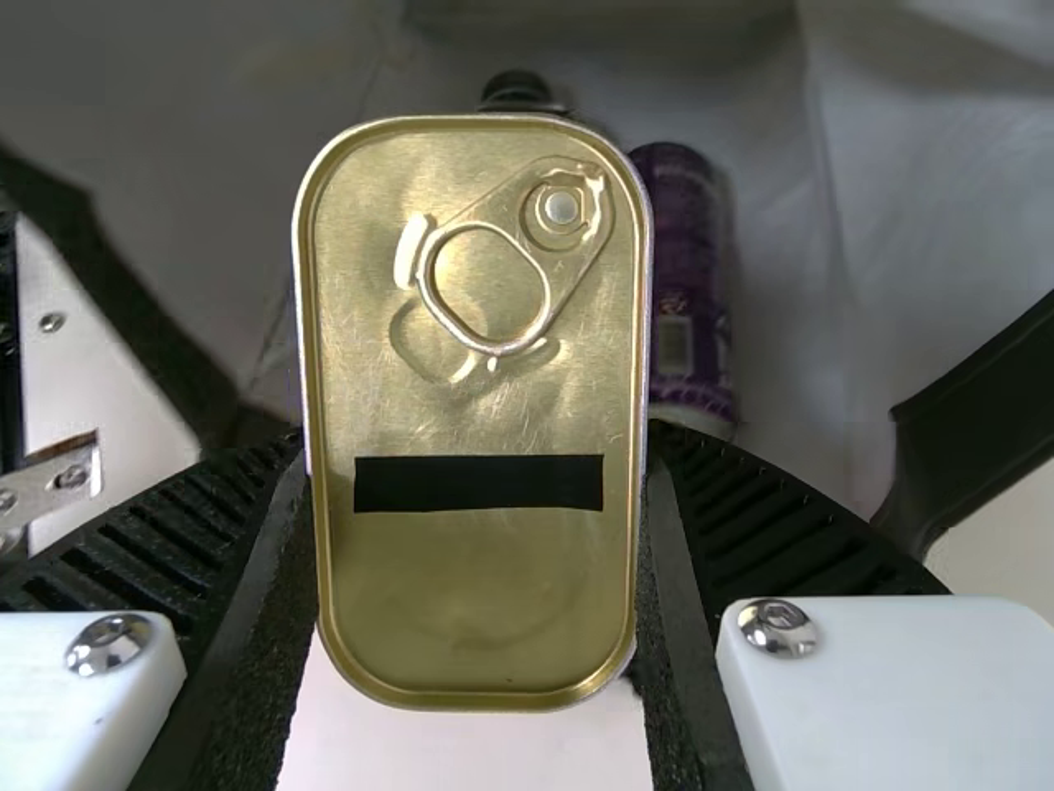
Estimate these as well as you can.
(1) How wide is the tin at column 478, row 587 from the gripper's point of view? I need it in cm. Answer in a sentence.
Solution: The real-world width of the tin at column 478, row 587 is close to 5.1 cm.
